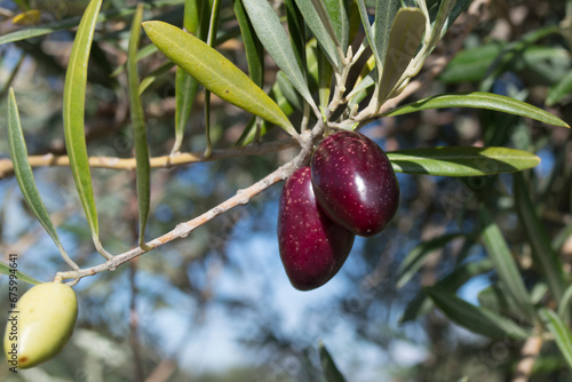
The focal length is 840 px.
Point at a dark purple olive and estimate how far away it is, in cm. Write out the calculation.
Position in the image: (309, 236)
Edge pixels: (294, 173), (320, 285)
Size in pixels = sqrt((320 - 294)^2 + (285 - 173)^2) = 115 px
True size ≈ 2.6 cm
Depth = focal length * true size / size in pixels = 840 * 2.6 / 115 = 19.0 cm
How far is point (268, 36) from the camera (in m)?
0.195
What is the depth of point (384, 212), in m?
0.174
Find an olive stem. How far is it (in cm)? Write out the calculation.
Position in the image: (209, 213)
Edge pixels: (56, 277), (322, 133)
Size in pixels = sqrt((322 - 56)^2 + (277 - 133)^2) = 302 px
True size ≈ 6.8 cm
Depth = focal length * true size / size in pixels = 840 * 6.8 / 302 = 18.9 cm
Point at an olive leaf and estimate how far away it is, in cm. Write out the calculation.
Position in the image: (138, 127)
Edge pixels: (138, 6), (143, 246)
Size in pixels = sqrt((143 - 138)^2 + (246 - 6)^2) = 240 px
True size ≈ 4.7 cm
Depth = focal length * true size / size in pixels = 840 * 4.7 / 240 = 16.4 cm
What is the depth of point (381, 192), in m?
0.174
